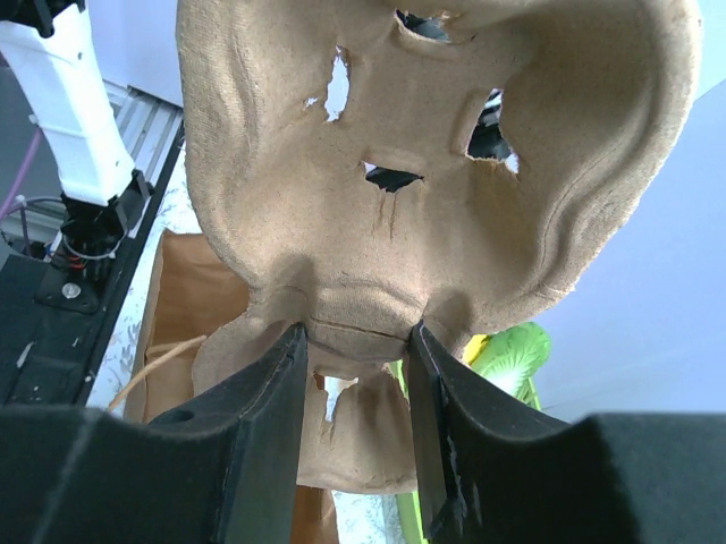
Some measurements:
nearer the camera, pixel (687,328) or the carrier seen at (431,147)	carrier seen at (431,147)
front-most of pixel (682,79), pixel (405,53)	pixel (682,79)
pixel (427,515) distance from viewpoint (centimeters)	10
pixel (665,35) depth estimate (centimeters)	8
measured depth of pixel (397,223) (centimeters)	13
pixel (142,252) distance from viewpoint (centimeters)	63
